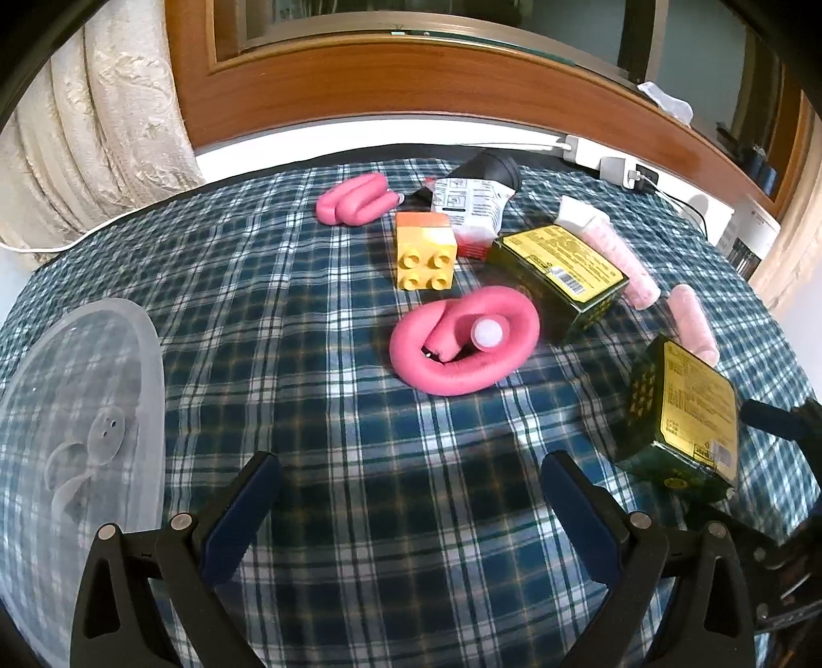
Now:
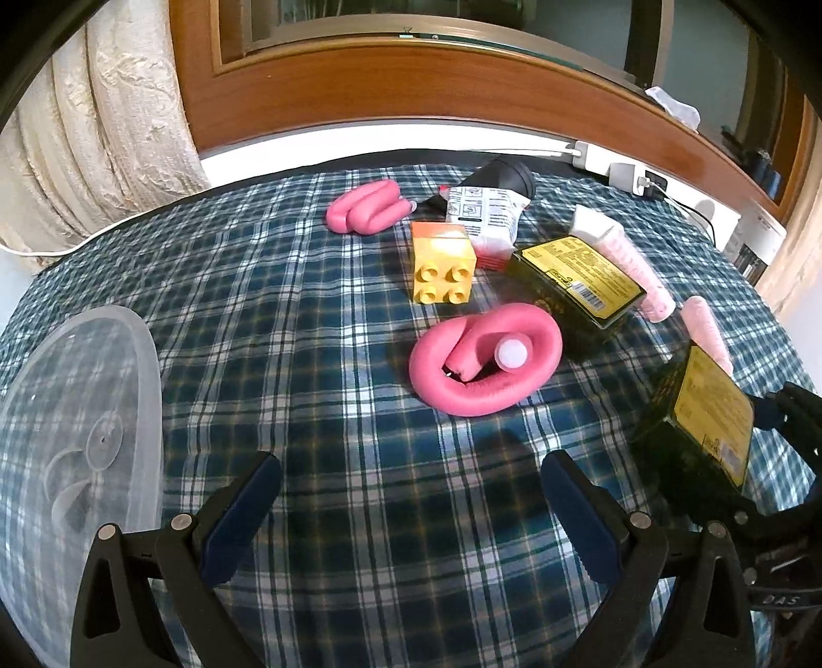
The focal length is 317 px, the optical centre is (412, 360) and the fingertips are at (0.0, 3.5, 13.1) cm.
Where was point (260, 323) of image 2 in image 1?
[250, 310]
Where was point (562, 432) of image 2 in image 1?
[542, 413]
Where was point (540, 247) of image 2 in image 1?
[522, 235]
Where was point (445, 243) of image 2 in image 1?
[427, 232]
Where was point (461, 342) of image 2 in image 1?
[440, 324]
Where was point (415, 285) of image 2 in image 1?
[398, 272]
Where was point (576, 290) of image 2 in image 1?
[555, 274]
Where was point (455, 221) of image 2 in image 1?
[440, 211]
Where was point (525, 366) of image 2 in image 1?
[501, 345]
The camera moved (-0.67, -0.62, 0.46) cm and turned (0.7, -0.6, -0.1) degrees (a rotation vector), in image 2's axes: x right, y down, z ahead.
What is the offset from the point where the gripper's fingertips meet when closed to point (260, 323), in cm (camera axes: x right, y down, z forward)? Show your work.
In image 1: (250, 310)
Lens distortion: too large to triangulate
Estimated depth ≈ 15.3 cm
Right of the camera ≈ -8.1 cm
Down from the camera ≈ -2.0 cm
From the fingertips = (right, down, depth) - fingertips = (-8.1, -2.0, 15.3) - (0.0, 3.5, 13.1) = (-8.1, -5.5, 2.2) cm
Between the fingers? no
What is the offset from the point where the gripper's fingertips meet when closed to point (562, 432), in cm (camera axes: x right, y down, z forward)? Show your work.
In image 1: (542, 413)
Lens distortion: too large to triangulate
Estimated depth ≈ 12.2 cm
Right of the camera ≈ 6.4 cm
Down from the camera ≈ 3.1 cm
From the fingertips = (right, down, depth) - fingertips = (6.4, 3.1, 12.2) - (0.0, 3.5, 13.1) = (6.4, -0.4, -0.9) cm
Between the fingers? no
